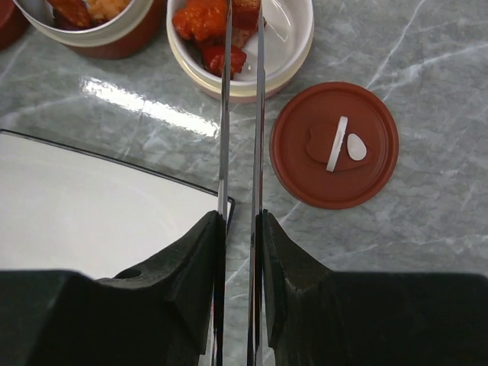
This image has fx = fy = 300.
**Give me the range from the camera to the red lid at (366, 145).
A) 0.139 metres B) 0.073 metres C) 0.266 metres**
C

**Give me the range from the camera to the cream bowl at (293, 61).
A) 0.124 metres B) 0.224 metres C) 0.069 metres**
B

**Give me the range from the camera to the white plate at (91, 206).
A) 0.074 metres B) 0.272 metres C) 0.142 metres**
B

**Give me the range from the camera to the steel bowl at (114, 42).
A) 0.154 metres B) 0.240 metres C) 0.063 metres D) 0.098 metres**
B

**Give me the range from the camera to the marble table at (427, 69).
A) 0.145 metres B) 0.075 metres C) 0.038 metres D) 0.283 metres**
D

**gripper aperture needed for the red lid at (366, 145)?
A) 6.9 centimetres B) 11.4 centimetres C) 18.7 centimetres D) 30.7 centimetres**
B

